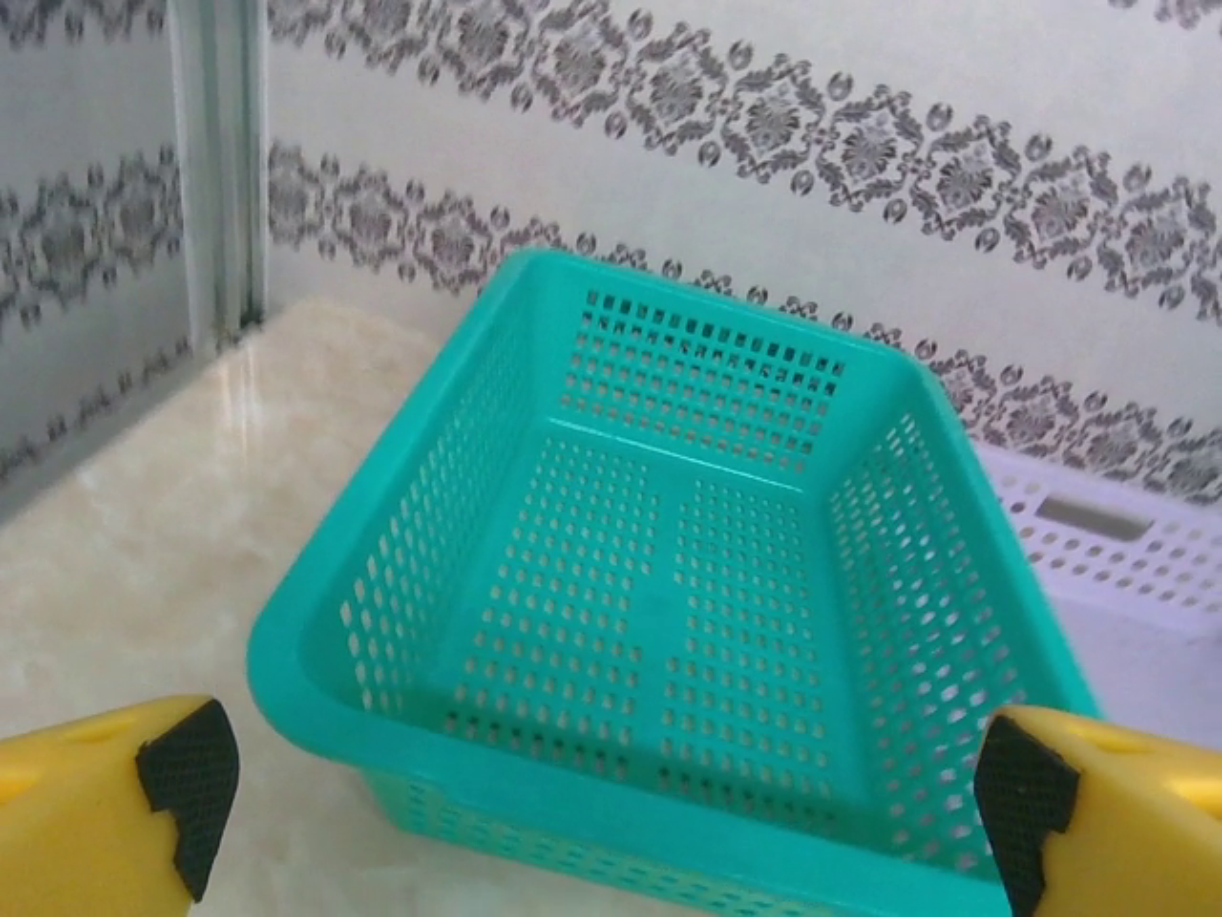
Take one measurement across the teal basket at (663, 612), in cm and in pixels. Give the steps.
True size ≈ 25.8 cm
Edge pixels: (339, 498), (1092, 713)
Apparent size = √((1092 − 339)² + (713 − 498)²) = 783 px
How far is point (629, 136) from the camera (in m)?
0.461
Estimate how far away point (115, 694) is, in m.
0.282
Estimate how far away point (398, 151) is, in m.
0.488
